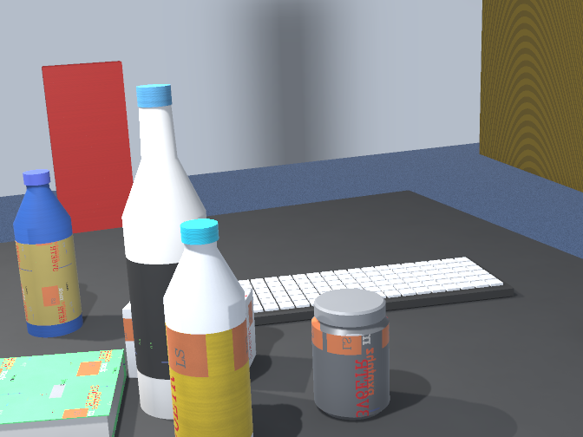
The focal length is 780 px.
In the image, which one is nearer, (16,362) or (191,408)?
(191,408)

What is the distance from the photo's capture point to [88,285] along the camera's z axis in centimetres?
108.3

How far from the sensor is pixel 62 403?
686mm

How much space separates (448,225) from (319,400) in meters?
0.664

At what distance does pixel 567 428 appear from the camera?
67.9 centimetres

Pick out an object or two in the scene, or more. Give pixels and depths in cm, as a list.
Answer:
- book (12,398): 69.9 cm
- bottle (207,340): 60.5 cm
- keyboard (383,280): 100.9 cm

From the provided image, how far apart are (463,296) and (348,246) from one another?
11.11 inches

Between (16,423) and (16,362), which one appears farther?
(16,362)

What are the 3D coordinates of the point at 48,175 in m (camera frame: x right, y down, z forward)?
(-0.281, -0.050, 0.890)

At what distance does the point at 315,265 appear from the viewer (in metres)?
1.131

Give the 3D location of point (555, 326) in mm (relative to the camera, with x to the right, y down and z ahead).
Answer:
(296, 121, 891)

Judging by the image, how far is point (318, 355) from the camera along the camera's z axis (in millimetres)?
699

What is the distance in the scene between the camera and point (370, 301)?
2.297 feet

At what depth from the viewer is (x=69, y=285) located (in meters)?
0.911

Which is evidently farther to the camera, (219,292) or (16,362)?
(16,362)

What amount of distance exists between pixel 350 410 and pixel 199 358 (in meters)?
0.163

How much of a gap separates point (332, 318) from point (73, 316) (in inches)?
15.04

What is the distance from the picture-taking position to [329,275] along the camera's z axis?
103.7 cm
